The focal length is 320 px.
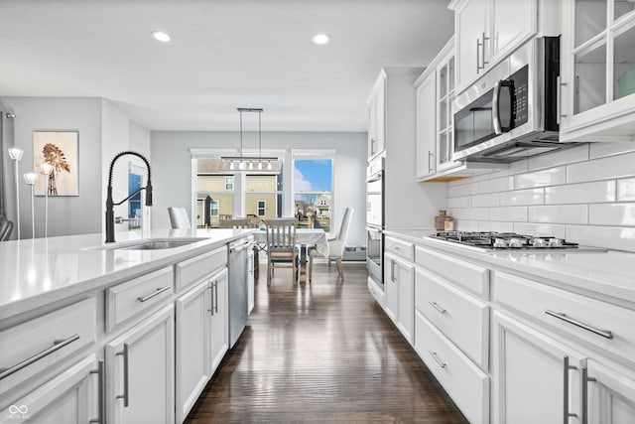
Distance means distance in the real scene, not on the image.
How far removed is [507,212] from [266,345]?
1971mm

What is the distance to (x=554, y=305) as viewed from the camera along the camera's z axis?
0.93 m

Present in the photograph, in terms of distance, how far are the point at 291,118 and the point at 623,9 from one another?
4.70m

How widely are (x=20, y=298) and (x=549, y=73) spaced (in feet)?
6.20

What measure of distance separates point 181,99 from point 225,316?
141 inches

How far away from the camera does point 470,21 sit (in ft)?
6.38

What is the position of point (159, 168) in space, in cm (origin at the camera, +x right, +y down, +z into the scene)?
(-313, -86, 639)

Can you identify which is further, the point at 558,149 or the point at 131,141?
the point at 131,141

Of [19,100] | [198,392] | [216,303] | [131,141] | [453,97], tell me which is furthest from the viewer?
[131,141]

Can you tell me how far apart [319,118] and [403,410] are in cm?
464

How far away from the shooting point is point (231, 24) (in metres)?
2.70

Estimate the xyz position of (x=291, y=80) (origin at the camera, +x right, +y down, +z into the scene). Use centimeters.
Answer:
(-32, -157, 387)

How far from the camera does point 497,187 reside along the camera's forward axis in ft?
7.43

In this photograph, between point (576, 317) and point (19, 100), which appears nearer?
point (576, 317)

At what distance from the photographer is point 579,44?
4.18 ft

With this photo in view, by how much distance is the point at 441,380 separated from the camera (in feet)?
5.58

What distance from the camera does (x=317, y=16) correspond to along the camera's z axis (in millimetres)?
2588

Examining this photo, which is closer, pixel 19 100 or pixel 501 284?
pixel 501 284

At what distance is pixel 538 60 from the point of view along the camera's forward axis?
1.40m

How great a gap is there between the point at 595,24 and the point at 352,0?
1674 millimetres

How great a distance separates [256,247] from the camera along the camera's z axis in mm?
5250

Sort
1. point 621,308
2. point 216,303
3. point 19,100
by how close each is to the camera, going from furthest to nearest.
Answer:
point 19,100, point 216,303, point 621,308

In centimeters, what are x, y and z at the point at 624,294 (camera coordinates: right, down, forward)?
(67, 18, 71)
